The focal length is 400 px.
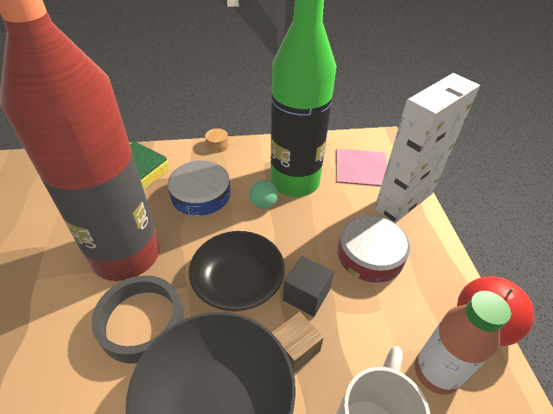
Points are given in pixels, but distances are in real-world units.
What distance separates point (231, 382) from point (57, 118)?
0.29 metres

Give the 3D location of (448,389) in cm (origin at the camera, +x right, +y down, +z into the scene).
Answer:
(16.7, 17.8, 39.4)

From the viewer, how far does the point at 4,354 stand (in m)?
0.42

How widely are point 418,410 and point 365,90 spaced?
2.22m

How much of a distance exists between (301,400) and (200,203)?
0.888 ft

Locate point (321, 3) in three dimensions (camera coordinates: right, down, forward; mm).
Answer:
(47, -212, 418)

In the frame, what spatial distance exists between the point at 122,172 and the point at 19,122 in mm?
95

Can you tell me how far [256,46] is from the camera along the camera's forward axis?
8.853 feet

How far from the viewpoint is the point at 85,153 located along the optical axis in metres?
0.35

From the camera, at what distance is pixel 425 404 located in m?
0.32

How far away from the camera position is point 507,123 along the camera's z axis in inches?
84.97

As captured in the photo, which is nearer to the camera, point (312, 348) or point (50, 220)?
point (312, 348)

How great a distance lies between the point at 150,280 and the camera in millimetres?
459

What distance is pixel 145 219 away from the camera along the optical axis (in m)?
0.46

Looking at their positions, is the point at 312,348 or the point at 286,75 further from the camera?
the point at 286,75

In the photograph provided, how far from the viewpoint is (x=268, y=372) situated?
1.315ft

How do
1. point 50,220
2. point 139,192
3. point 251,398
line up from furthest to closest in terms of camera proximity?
point 50,220 > point 139,192 > point 251,398

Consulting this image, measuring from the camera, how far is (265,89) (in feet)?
7.66

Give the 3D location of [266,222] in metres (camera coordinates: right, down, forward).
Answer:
(-0.014, 0.022, 0.553)

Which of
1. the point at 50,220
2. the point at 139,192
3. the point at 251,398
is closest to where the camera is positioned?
the point at 251,398

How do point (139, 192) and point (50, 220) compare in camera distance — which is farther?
point (50, 220)

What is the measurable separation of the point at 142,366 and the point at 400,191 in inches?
14.22

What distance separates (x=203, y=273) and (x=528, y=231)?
161.1 cm
